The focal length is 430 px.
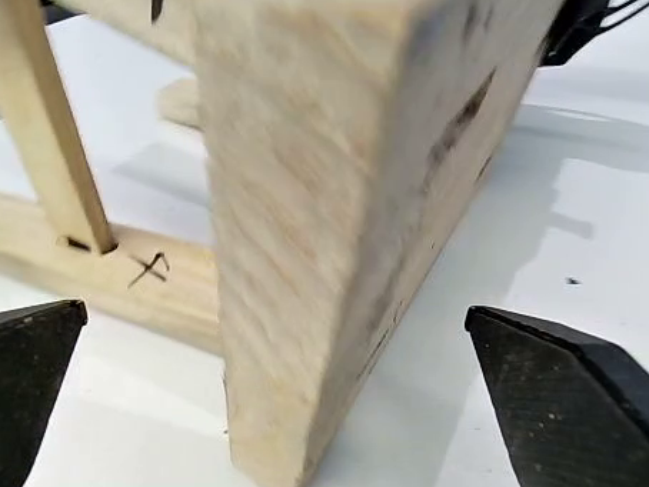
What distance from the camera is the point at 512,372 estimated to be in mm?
84

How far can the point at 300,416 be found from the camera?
10.1 cm

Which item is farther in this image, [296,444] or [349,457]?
[349,457]

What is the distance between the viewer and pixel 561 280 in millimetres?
229

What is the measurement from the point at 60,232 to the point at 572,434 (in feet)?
0.677

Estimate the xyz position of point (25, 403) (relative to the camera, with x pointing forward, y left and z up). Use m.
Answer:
(0.072, 0.054, -0.029)

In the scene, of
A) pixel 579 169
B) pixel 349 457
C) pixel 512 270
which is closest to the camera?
pixel 349 457

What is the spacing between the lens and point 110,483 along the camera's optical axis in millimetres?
132

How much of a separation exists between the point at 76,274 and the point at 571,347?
7.52 inches

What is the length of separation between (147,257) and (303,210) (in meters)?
0.155

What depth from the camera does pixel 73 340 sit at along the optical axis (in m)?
0.089

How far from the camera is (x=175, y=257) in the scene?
203 mm

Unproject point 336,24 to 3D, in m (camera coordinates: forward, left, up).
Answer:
(0.056, -0.001, 0.026)

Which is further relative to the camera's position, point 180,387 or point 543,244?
point 543,244

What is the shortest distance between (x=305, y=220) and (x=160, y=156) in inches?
9.94

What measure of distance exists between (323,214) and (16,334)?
0.057m

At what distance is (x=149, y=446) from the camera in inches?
5.61

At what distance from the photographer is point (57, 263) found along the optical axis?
0.627 ft

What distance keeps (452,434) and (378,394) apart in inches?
1.15

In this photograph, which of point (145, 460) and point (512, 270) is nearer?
point (145, 460)

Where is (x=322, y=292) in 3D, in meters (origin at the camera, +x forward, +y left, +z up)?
(0.078, 0.000, -0.009)

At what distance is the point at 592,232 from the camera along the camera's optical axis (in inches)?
10.31

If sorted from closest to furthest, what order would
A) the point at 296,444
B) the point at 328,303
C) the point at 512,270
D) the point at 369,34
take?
1. the point at 369,34
2. the point at 328,303
3. the point at 296,444
4. the point at 512,270
